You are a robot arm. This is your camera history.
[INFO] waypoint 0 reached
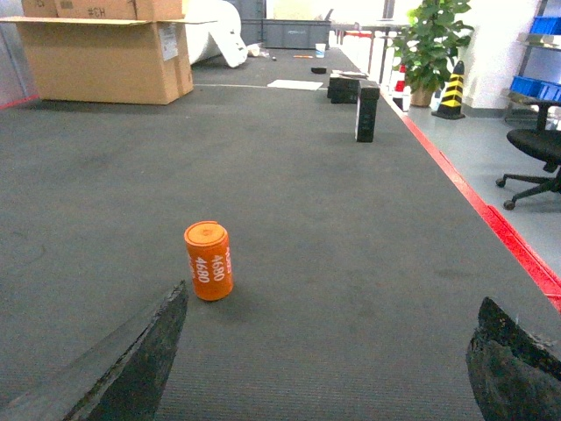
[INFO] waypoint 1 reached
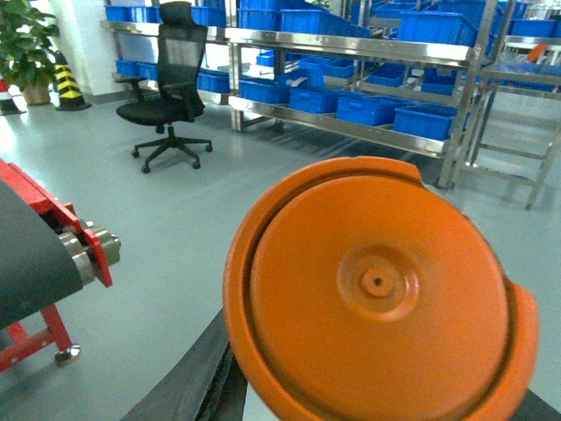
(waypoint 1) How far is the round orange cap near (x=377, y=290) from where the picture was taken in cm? 7.1
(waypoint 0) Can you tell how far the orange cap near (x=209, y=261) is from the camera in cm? 36.7
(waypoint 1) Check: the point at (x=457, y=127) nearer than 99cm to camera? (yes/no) no
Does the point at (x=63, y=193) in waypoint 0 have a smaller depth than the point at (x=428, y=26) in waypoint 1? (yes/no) yes
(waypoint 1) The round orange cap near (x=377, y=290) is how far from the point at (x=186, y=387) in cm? 4.1
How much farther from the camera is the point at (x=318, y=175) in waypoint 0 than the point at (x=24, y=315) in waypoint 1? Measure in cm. 23.9
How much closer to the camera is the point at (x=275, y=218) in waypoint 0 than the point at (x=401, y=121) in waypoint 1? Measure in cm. 178.5
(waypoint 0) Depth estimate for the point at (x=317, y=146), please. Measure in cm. 86.2
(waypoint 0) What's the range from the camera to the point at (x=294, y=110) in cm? 113.8
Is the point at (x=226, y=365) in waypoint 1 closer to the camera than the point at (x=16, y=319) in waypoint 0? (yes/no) yes
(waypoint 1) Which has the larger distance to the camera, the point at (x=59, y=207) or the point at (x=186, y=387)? point at (x=59, y=207)
